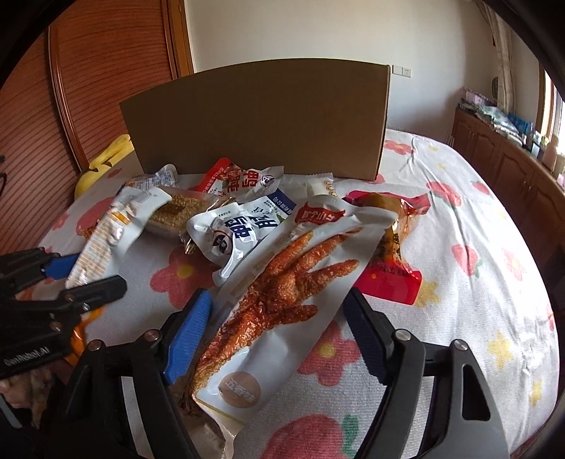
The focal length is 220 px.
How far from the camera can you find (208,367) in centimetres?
7.8

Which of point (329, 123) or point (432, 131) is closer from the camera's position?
point (329, 123)

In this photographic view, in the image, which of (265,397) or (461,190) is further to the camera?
(461,190)

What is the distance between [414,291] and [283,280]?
0.075m

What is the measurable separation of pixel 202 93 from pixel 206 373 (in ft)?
0.696

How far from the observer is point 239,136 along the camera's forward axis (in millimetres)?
193

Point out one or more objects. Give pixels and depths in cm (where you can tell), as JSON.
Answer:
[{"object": "white chicken-foot snack pouch", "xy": [283, 293], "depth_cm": 9.5}, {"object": "brown cardboard box", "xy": [261, 120], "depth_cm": 17.6}, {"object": "wooden cabinet", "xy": [512, 166]}, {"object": "red packet", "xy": [392, 261], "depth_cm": 10.4}, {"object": "white floral cover", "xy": [459, 282], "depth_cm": 11.0}]

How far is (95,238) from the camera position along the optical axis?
110mm

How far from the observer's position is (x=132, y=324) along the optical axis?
11.1cm

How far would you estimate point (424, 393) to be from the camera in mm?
69

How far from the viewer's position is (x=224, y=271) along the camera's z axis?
4.61 inches

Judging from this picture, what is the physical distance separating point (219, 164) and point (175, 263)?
0.110 metres

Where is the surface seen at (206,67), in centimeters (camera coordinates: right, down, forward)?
(-65.2, -155.1, 147.4)

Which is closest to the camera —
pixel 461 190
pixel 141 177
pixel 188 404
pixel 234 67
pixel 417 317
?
pixel 188 404

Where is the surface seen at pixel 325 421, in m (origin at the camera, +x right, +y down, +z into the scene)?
(0.022, 0.083, 0.071)

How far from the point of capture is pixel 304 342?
0.086 meters

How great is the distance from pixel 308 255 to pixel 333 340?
0.046 metres

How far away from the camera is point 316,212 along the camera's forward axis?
12.7 centimetres
